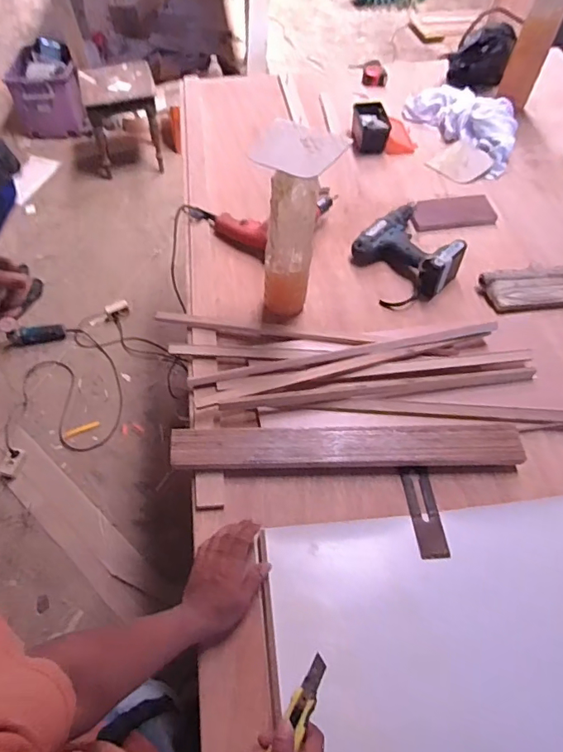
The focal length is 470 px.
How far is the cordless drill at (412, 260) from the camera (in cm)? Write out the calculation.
Edges: (380, 305), (463, 240)
Real size ≈ 22.1 cm
Size in pixels = sqrt((463 - 380)^2 + (305 - 240)^2) = 105 px
Distance from the camera = focal length * real size / size in pixels = 470 * 22.1 / 105 = 98.9 cm
